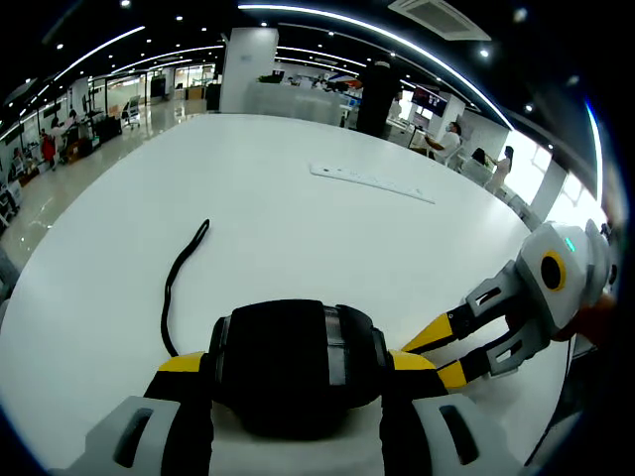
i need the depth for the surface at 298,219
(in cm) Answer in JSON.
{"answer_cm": 25.5}
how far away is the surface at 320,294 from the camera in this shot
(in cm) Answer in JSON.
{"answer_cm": 18.5}
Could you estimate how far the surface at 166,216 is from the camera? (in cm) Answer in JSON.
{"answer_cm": 21.3}
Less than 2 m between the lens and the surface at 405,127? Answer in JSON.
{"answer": false}
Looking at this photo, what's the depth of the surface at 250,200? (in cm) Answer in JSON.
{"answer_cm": 26.5}
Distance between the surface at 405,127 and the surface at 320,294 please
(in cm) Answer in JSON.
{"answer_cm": 475.7}
